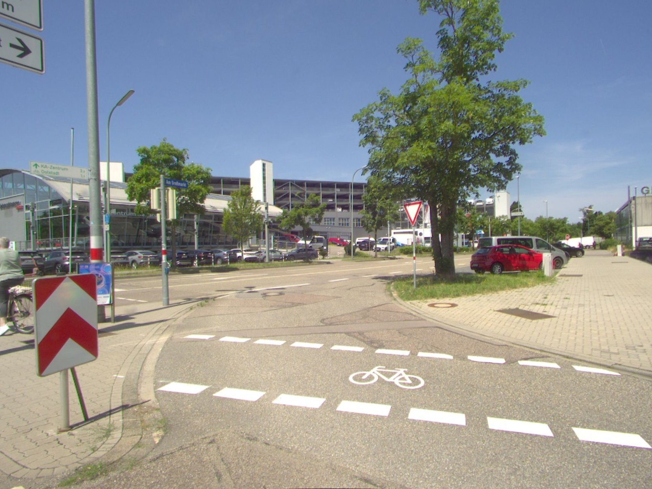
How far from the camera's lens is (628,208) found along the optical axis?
210ft

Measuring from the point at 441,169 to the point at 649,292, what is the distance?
692cm

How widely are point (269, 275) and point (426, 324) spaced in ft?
50.9

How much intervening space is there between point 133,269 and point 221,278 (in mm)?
10281

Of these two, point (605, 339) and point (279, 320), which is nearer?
point (605, 339)

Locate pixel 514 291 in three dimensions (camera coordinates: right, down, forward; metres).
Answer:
(5.93, 1.44, 12.51)

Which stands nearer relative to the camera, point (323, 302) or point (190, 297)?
point (323, 302)

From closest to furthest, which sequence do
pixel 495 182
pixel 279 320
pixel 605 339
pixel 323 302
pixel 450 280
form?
pixel 605 339 < pixel 279 320 < pixel 323 302 < pixel 450 280 < pixel 495 182

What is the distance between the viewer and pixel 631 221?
57.7m

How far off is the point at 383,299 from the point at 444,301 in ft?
6.58

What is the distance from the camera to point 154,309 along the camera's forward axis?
10.5 meters

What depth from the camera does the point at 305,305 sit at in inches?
439

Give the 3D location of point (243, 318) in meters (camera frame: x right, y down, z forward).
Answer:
(-1.88, 1.61, 9.07)

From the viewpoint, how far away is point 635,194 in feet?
187

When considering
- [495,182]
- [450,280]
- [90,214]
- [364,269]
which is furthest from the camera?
[90,214]

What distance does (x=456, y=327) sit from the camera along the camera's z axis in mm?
8114

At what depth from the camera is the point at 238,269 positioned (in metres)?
28.2

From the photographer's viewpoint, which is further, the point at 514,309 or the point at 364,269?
the point at 364,269

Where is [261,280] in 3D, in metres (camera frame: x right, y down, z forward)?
(-3.19, 1.69, 19.76)

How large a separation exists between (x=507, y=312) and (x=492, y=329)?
6.06 ft

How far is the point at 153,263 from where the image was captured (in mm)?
29553

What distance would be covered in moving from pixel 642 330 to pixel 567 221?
71.4 m

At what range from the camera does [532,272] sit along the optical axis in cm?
1786
